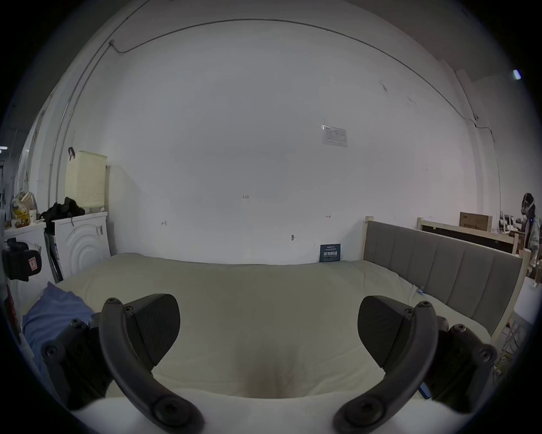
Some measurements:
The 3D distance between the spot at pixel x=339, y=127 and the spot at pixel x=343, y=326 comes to 133.6 cm.
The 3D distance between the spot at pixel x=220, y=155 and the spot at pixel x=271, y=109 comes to 53.6 cm.
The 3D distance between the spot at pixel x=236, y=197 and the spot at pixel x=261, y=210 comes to 20.2 cm.
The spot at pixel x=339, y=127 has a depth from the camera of 110.5 cm.
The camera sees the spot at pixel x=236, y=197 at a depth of 110.0 cm.
